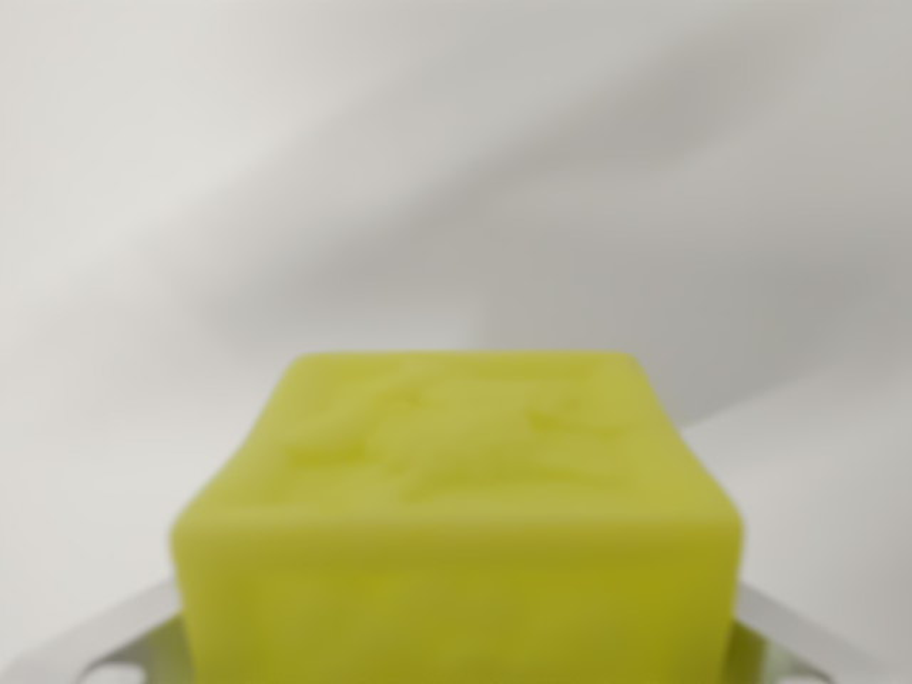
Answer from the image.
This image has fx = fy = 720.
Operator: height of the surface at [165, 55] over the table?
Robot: About 0.0 centimeters
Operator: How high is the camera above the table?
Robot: About 16.8 centimeters
